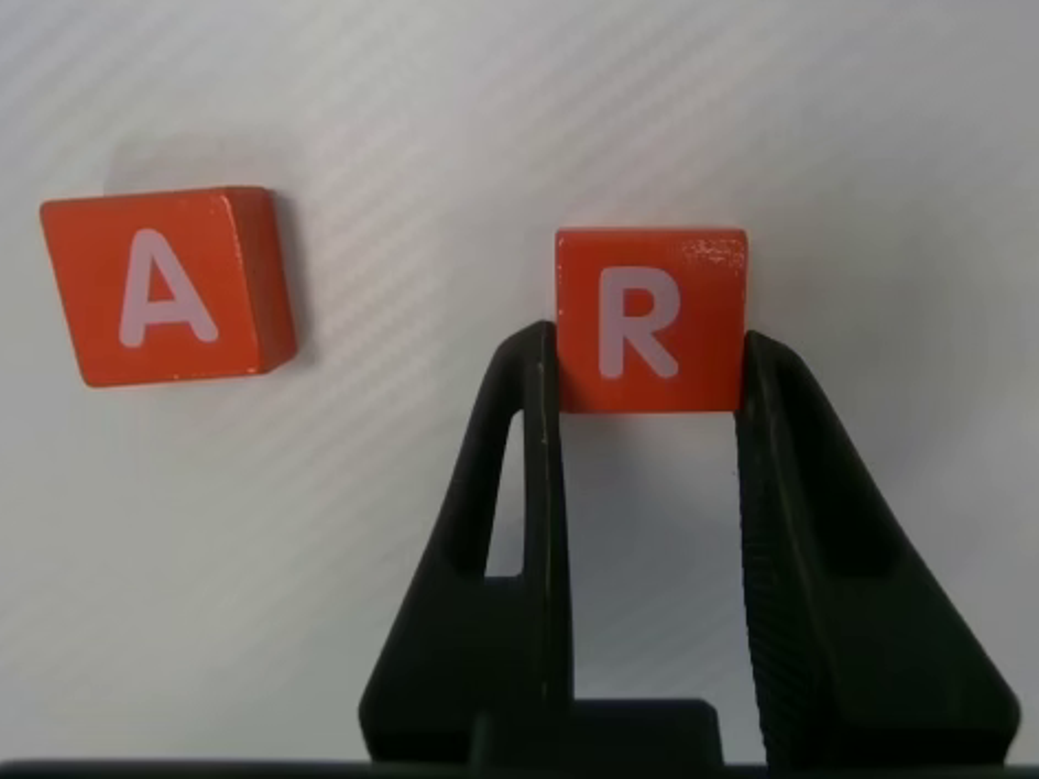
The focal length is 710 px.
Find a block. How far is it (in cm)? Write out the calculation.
Location: (166, 258)
Edges: (161, 192), (176, 378)
Size in pixels = √((176 - 161)² + (378 - 192)²) = 187 px
Actual size ≈ 2.9 cm
Depth = focal length × actual size / size in pixels = 710 × 2.9 / 187 = 11.0 cm
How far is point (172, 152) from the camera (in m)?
0.119
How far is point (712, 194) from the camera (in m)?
0.122
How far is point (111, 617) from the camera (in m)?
0.139
